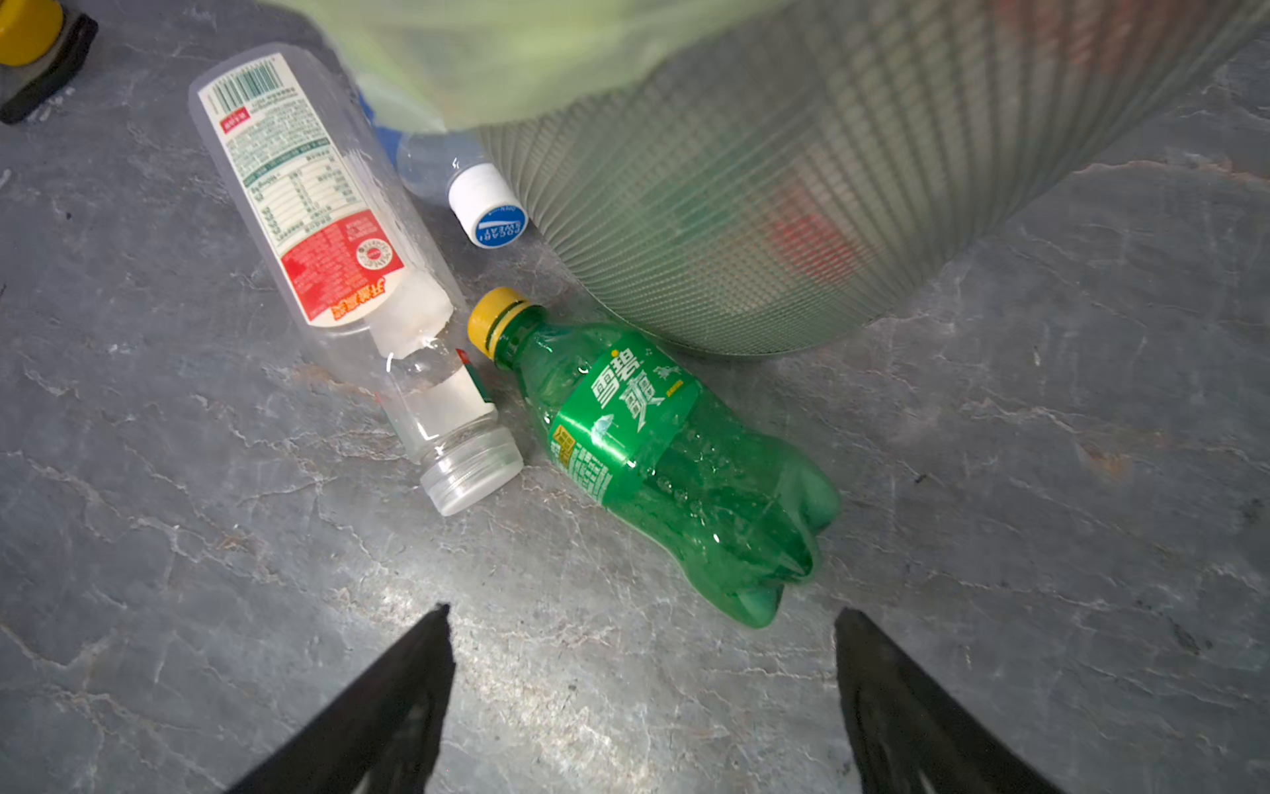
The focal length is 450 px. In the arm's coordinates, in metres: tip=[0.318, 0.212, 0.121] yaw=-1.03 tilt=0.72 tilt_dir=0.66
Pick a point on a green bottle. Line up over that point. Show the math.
Green bottle: at (660, 447)
Going straight down, the gripper lands at: (675, 571)
Gap right in the image ~ -0.003 m
Gap up in the image ~ 0.045 m
Image right, in the arm's axes = (cos(yaw), sin(yaw)) = (cos(-1.03), sin(-1.03)) = (0.515, -0.857)
Image up, in the arm's axes = (-sin(yaw), cos(yaw)) = (0.857, 0.515)
Move = gap right * image right + gap up * image up = -0.003 * (0.515, -0.857) + 0.045 * (0.857, 0.515) = (0.037, 0.026) m
New position = tip + move = (0.318, 0.212) + (0.037, 0.026) = (0.355, 0.238) m
Distance to move = sqrt(0.037**2 + 0.026**2) = 0.045 m
Lined up before moving (within 0.02 m)? 0.045 >= 0.02, so no
